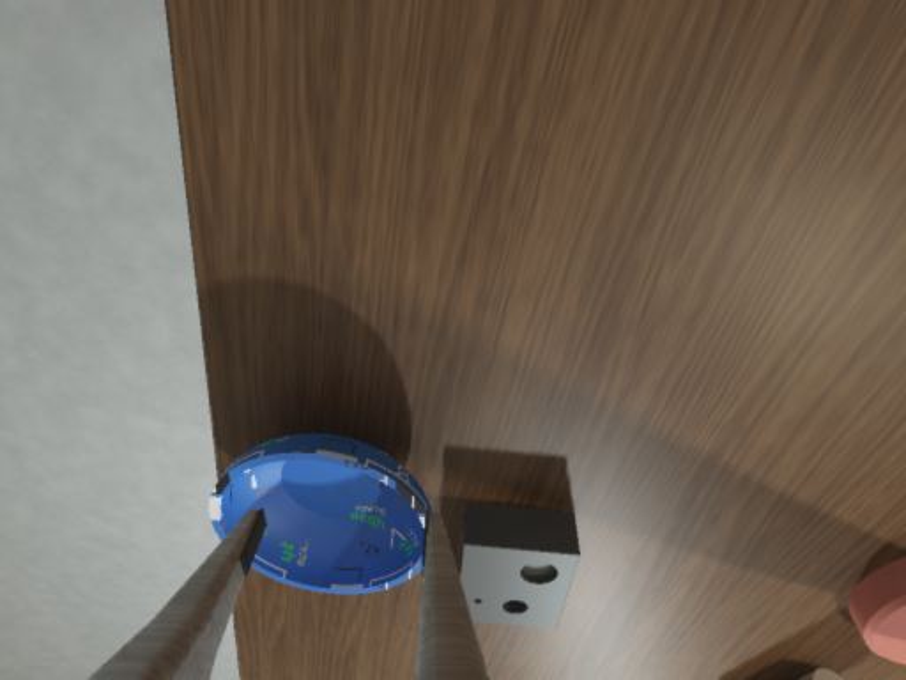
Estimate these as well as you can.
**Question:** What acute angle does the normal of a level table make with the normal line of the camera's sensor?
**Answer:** 36 deg

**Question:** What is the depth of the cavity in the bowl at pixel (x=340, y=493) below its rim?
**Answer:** 0.028 m

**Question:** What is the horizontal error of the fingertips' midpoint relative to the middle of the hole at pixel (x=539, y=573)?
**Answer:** 0.164 m

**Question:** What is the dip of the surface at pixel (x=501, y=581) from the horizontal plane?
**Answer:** 0 deg

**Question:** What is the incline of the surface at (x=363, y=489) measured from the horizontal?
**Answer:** 0 deg

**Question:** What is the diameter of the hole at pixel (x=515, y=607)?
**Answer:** 0.014 m

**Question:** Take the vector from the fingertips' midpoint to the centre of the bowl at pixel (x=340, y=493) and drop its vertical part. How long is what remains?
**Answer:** 0.121 m

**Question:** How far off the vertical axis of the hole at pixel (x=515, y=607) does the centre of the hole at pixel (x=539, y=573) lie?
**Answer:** 0.034 m

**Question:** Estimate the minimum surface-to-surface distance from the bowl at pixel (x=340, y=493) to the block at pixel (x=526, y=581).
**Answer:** 0.016 m

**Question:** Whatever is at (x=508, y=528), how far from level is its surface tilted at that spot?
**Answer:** 90 deg

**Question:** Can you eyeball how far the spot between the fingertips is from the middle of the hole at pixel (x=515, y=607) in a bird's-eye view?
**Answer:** 0.192 m

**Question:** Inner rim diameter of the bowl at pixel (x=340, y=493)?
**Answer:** 0.097 m

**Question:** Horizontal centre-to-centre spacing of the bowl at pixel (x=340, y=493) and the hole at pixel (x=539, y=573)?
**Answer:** 0.111 m

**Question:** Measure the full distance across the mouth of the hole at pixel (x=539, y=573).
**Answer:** 0.019 m

